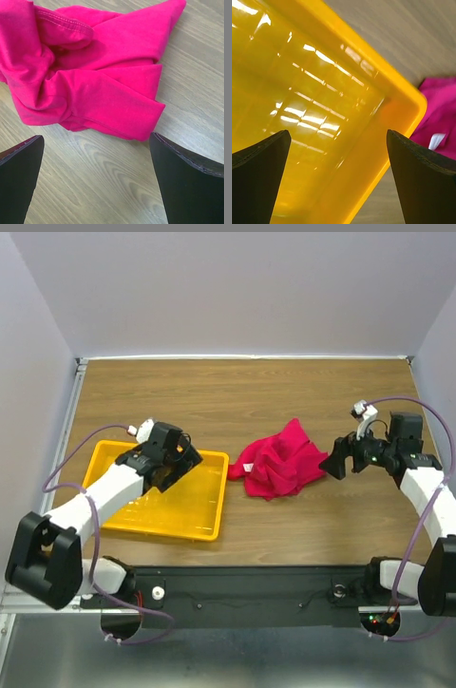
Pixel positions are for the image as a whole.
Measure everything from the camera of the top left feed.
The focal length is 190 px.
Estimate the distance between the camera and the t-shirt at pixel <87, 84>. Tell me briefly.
Looks like 23.1 cm.
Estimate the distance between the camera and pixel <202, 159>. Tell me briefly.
Looks like 9.2 cm.
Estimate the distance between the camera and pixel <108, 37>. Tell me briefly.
Looks like 24.4 cm.
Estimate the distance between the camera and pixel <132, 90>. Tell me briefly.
Looks like 22.1 cm.
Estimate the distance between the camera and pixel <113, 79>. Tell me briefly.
Looks like 22.5 cm.
